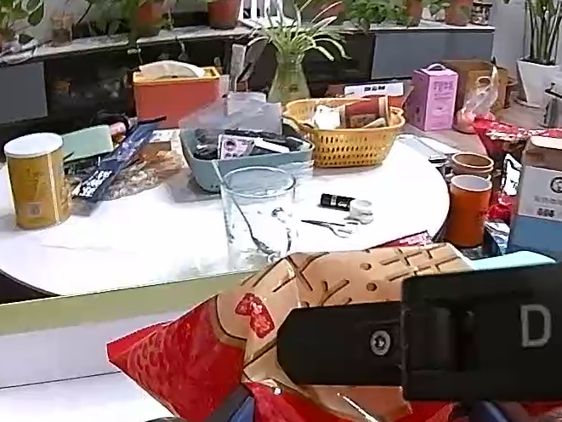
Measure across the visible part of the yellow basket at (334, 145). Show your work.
Physical size: about 16.2 cm
Edge pixels: (302, 133), (400, 131)
Size in the image = sqrt((400 - 302)^2 + (133 - 131)^2) = 98 px
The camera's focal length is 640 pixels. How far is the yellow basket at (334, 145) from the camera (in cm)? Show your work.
Distance = focal length * physical size / size in the image = 640 * 16.2 / 98 = 105.8 cm
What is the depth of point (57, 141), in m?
0.807
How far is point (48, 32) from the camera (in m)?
2.057
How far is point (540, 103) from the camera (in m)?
2.976
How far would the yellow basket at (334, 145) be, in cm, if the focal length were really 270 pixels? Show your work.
Distance = focal length * physical size / size in the image = 270 * 16.2 / 98 = 44.6 cm
